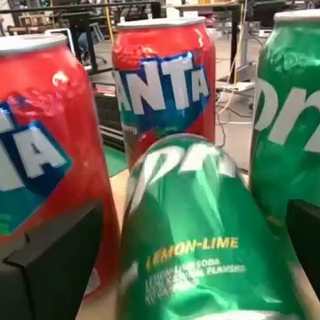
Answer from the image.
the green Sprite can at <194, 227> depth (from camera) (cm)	8
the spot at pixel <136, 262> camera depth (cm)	9
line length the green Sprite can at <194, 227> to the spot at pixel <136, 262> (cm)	2
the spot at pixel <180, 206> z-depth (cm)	9
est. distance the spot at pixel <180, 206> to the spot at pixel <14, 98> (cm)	6
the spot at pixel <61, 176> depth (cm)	11
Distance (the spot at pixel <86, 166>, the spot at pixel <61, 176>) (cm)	1
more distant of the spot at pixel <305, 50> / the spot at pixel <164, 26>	spot at pixel <164, 26>
